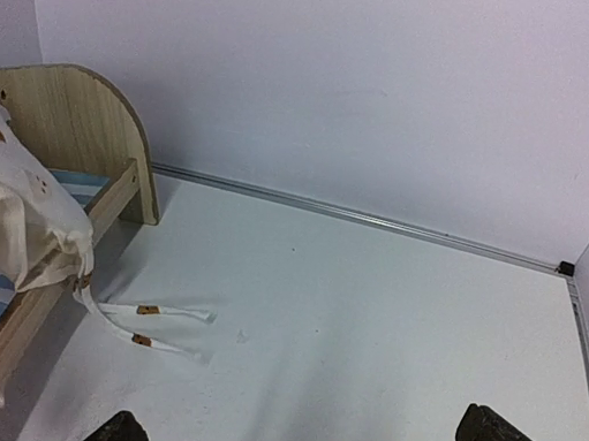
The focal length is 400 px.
What's the depth to point [98, 304]?
Options: 470 mm | 245 mm | 67 mm | 128 mm
470 mm

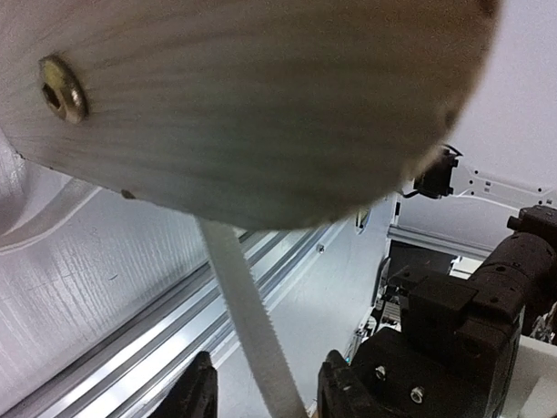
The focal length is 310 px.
What's the depth to point [143, 247]?
Options: 170 mm | 300 mm
170 mm

